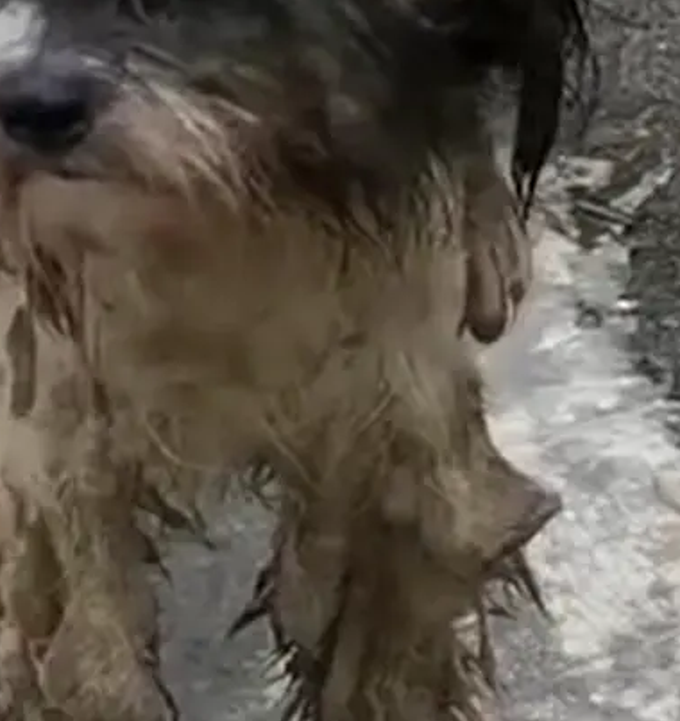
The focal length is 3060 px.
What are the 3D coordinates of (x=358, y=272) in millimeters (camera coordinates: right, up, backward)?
(11, 53, -1864)

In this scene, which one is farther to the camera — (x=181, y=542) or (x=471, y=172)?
(x=181, y=542)

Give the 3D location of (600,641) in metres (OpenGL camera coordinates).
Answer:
(0.19, -0.21, -2.31)

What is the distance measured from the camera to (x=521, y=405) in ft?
8.29

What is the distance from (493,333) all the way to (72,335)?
0.30 metres

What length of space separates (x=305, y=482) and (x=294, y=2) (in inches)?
17.5

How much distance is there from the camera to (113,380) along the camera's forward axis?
6.20 feet

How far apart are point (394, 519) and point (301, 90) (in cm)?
43

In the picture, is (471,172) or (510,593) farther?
(510,593)

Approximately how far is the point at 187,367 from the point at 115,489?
0.12 m

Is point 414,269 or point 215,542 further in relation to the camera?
point 215,542

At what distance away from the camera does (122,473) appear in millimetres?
1971

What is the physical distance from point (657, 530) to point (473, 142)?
61cm

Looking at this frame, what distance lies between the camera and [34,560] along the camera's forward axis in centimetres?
200

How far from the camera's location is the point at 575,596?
2.35 meters

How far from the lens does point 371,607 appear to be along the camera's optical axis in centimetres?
212

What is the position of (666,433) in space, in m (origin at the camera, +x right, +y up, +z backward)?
(0.27, -0.06, -2.51)

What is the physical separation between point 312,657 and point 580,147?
892mm

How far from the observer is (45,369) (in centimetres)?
190

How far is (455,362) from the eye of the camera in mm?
1989

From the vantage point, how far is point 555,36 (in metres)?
1.86
